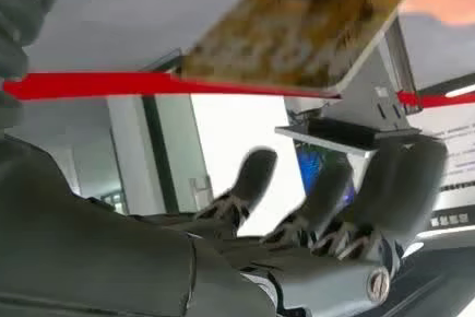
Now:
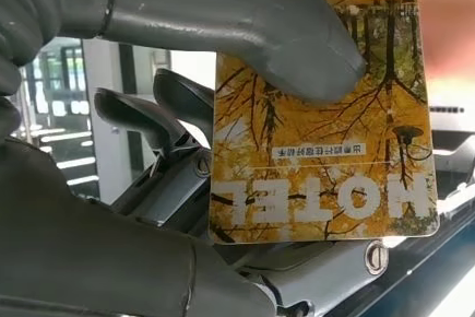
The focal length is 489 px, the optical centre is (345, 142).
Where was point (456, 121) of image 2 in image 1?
out of view
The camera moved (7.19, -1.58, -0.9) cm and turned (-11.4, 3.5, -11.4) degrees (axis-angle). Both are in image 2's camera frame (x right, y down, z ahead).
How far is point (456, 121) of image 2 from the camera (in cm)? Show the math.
Match in image 1: out of view, so can't triangulate
Estimated depth ≈ 934.8 cm
